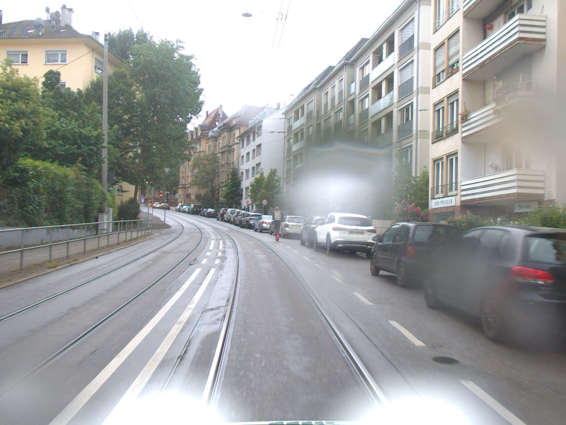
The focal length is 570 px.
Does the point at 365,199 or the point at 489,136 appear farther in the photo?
the point at 365,199

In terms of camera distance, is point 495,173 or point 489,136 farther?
point 489,136

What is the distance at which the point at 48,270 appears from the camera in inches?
529

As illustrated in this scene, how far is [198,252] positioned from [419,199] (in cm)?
1960

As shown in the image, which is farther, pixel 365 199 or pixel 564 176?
pixel 365 199

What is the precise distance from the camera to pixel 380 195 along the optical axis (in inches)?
1441

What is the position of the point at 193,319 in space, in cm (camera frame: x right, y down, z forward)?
(-126, 143, 807)

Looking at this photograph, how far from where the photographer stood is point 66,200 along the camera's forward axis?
963 inches

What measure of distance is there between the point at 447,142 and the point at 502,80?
4.15 m

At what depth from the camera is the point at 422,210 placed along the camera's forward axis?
30.0 m

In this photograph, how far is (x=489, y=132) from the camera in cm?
2434

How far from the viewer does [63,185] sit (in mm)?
23875

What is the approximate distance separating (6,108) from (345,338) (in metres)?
14.5

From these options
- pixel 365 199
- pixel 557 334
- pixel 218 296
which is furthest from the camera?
pixel 365 199

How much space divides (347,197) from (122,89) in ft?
79.6

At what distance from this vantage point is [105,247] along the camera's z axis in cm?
2171

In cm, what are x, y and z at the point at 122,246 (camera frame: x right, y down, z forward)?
(-628, 127, 2231)

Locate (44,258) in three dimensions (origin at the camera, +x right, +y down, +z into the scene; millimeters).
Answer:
(-6889, 1262, 16519)

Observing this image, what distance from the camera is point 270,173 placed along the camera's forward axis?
70954 mm

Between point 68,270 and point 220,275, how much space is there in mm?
3926

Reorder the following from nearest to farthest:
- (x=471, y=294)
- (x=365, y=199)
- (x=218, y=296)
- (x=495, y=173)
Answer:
(x=471, y=294)
(x=218, y=296)
(x=495, y=173)
(x=365, y=199)

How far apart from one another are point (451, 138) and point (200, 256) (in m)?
14.5

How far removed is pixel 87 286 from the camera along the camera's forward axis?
1149 centimetres
